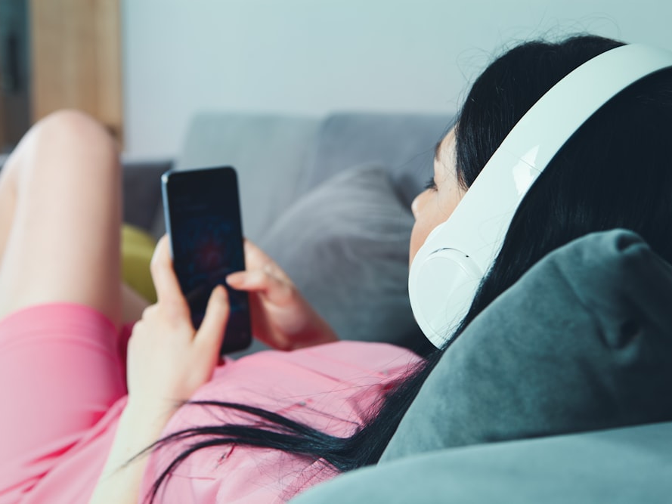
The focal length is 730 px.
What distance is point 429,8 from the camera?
69.9 inches

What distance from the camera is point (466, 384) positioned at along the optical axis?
1.14ft

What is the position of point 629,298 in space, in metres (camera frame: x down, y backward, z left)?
(0.02, -0.31, -0.13)

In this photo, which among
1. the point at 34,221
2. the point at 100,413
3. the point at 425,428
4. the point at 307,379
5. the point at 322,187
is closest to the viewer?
the point at 425,428

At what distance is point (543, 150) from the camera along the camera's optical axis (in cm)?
45

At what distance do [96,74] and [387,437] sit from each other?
10.9 feet

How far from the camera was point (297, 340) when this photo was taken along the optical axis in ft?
3.25

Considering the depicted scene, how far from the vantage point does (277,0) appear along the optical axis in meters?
2.34

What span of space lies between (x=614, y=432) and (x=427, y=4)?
162 centimetres

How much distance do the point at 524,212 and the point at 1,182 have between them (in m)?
1.10

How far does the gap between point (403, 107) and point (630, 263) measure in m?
1.67

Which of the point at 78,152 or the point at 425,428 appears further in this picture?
the point at 78,152

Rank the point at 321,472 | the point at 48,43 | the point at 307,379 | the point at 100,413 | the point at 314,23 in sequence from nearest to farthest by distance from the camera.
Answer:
1. the point at 321,472
2. the point at 307,379
3. the point at 100,413
4. the point at 314,23
5. the point at 48,43

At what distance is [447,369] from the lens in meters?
0.36

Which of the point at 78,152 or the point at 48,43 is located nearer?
the point at 78,152

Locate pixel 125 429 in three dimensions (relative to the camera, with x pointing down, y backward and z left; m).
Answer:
(0.18, -0.74, 0.21)

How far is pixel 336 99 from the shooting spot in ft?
7.08

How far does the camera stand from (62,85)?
3.41 meters

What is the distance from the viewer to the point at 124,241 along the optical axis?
1778mm

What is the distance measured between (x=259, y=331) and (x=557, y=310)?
0.72 metres

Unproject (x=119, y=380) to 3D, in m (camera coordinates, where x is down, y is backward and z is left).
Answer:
(0.17, -0.94, 0.28)

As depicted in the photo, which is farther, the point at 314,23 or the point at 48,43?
the point at 48,43

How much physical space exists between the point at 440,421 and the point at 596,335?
88 mm
